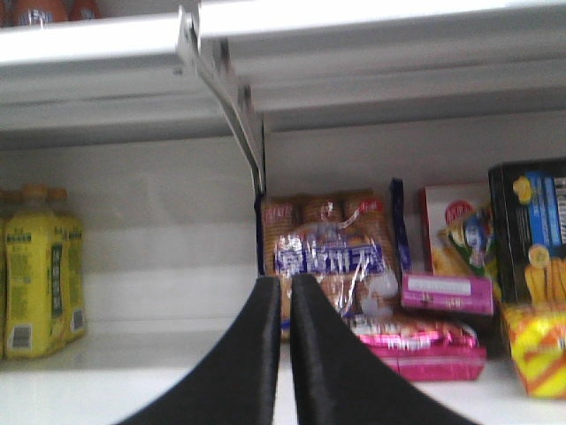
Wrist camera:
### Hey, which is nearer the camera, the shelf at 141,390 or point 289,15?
Point 289,15

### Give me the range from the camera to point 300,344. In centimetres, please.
9.1 cm

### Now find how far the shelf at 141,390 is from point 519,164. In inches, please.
18.0 in

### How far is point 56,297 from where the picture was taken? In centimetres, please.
56.7 cm

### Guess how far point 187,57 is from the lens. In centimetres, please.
30.8 cm

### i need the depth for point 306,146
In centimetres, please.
62.8 cm

